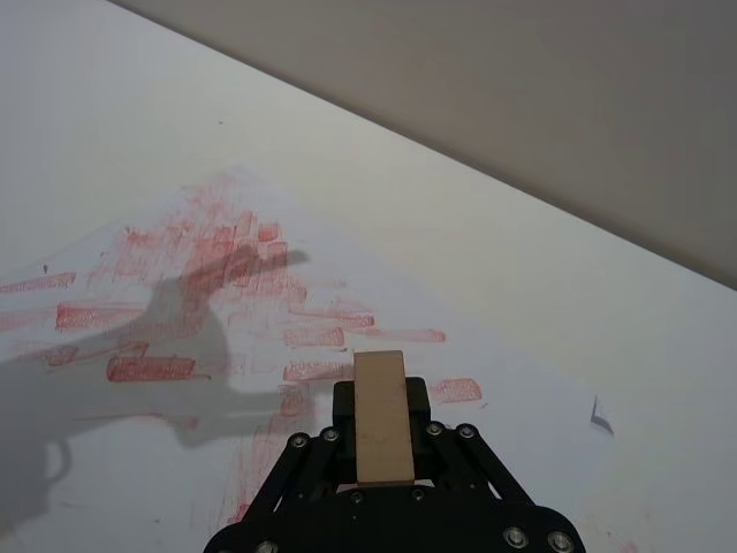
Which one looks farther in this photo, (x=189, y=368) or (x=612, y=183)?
(x=612, y=183)

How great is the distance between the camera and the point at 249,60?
0.47 metres

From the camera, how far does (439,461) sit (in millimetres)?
135

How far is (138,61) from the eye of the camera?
42.1cm

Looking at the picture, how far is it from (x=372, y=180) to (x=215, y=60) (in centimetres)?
23.5

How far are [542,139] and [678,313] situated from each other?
147 mm

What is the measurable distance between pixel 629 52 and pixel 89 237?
1.136 feet

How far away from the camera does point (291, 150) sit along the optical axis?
0.35 meters

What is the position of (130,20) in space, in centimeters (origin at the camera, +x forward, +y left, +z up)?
(47.5, 25.5, 27.2)

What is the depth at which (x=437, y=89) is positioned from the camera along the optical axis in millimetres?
358

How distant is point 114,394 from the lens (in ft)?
0.71

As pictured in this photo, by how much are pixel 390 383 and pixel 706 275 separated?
26.8cm

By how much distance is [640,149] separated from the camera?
289mm

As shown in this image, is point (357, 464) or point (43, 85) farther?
point (43, 85)

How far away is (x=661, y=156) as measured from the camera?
283 millimetres

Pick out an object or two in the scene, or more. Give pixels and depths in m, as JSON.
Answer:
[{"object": "stamp", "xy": [384, 417], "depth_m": 0.143}]

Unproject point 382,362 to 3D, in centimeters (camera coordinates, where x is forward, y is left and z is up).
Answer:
(15.7, -0.4, -3.0)

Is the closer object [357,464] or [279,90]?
[357,464]
